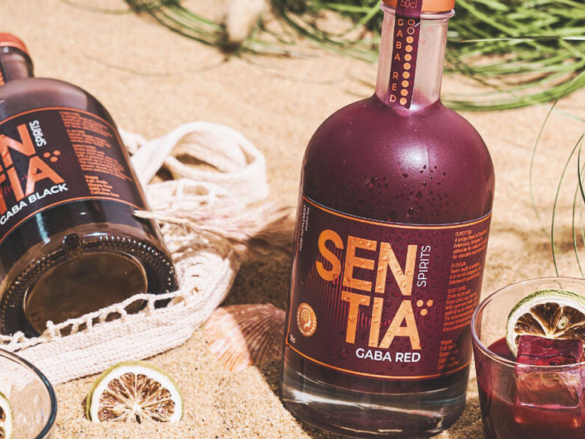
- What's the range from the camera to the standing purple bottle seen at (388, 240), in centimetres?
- approximately 56.4 cm
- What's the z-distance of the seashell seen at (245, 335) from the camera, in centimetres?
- approximately 68.3 cm
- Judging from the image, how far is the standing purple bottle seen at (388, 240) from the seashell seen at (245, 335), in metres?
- approximately 0.144 m
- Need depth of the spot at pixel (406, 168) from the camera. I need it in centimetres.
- approximately 55.7 cm
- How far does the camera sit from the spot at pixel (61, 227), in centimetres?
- approximately 61.4 cm
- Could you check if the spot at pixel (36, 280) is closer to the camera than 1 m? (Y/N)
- Y
